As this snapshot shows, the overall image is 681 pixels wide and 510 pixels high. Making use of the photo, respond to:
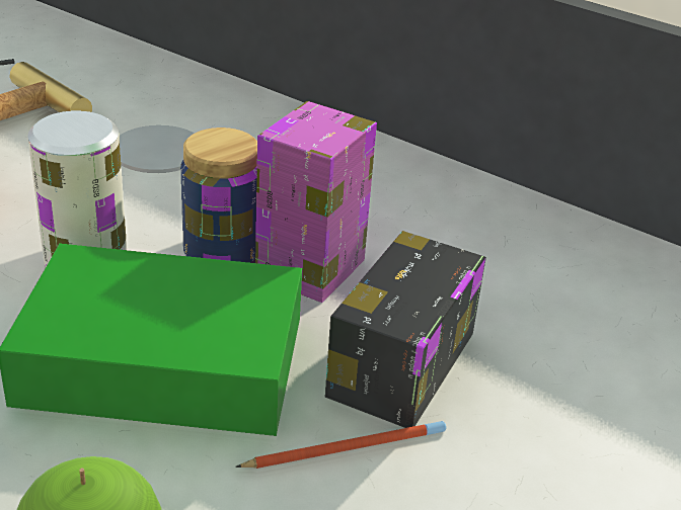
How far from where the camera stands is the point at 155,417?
68.2 cm

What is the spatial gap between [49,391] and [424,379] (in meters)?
0.249

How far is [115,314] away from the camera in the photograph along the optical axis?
699 millimetres

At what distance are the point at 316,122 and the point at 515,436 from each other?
10.85 inches

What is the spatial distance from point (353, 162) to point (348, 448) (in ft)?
0.722

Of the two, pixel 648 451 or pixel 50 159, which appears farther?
pixel 50 159

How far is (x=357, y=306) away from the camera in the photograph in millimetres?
684

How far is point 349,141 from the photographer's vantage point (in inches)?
29.74

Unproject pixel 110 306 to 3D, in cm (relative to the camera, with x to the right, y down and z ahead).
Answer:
(-15.9, 3.5, 70.6)

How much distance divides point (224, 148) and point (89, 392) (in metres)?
0.223

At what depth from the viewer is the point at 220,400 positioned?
0.668 metres

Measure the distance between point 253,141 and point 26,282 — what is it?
0.692 feet

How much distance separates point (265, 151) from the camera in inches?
29.89

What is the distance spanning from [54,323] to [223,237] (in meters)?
0.168

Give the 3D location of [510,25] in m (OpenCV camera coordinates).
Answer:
(0.152, -0.205, 0.910)

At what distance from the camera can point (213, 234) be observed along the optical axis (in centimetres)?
80.6

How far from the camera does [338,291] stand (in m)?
0.820

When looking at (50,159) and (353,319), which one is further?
(50,159)

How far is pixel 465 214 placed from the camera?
930 mm

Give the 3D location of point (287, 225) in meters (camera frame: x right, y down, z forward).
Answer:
(-0.041, -0.023, 0.784)
